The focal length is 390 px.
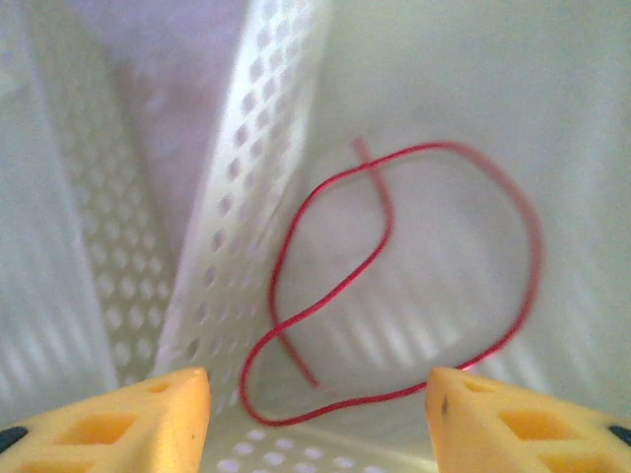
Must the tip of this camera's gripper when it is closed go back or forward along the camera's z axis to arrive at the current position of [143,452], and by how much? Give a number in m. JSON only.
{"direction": "back", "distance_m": 0.033}

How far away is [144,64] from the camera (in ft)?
0.838

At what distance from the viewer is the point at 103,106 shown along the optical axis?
21.3 cm

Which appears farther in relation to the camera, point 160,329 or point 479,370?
point 160,329

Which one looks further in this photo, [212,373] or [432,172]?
[432,172]

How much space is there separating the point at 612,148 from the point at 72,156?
0.268 meters

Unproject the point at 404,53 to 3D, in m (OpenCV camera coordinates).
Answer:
(0.051, -0.107, 0.221)

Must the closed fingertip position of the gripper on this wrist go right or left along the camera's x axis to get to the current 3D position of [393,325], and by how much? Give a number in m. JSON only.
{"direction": "right", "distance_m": 0.040}

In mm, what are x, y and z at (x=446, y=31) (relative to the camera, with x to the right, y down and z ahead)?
(73, -118, 217)

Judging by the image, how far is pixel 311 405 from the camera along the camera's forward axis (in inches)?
8.12

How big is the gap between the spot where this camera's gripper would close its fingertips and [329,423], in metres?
0.126

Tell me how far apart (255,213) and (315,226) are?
0.040 metres

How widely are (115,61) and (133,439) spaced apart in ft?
0.861

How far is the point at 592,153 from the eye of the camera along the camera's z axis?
19.5 cm

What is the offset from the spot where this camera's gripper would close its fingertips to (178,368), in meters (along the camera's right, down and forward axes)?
(-0.054, 0.015, 0.058)

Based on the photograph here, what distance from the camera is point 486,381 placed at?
8.2cm

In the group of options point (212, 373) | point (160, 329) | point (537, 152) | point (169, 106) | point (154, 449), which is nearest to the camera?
point (154, 449)

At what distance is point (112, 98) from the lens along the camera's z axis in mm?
222

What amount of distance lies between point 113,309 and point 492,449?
183mm

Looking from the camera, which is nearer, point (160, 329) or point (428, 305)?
point (428, 305)

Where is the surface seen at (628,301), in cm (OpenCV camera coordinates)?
(14.9, 2.9, 18.2)

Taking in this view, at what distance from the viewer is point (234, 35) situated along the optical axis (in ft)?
0.808

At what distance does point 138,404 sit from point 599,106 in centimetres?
24.1

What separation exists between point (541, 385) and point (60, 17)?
0.988 ft

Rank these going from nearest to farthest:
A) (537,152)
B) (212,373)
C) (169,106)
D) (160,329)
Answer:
1. (212,373)
2. (537,152)
3. (160,329)
4. (169,106)

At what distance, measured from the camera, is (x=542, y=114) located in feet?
0.662

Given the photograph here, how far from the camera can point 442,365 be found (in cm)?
19.5
